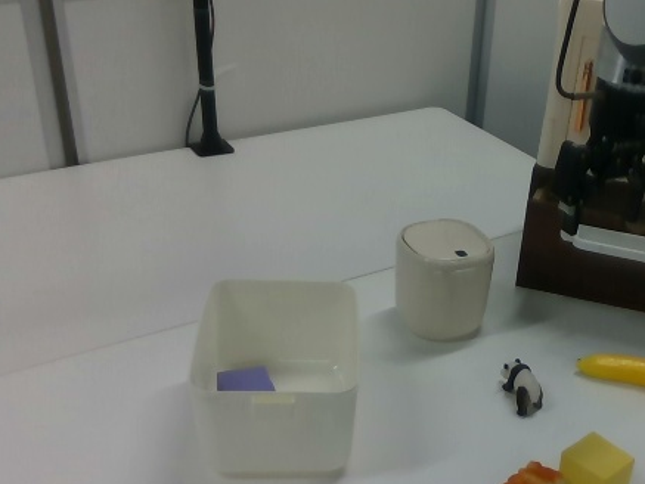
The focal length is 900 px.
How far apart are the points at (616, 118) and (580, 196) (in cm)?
9.0
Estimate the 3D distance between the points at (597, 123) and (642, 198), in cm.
12.6
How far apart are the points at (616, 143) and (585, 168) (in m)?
0.045
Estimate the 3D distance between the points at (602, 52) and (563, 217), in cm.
17.9
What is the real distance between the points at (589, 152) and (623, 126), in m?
0.045
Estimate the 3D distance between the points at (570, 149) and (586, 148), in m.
0.018
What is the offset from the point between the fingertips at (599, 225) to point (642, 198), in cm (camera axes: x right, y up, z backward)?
4.8, 3.0, 0.0
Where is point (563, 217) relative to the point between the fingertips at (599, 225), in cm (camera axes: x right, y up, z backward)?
-4.6, 0.4, 3.6
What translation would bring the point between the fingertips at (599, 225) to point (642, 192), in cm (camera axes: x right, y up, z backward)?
4.9, 3.7, 0.0
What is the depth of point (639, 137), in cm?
92.5
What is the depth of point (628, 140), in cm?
92.5
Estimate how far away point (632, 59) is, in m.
0.777
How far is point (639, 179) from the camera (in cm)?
99.3
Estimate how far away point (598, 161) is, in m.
0.947
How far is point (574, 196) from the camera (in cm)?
96.0
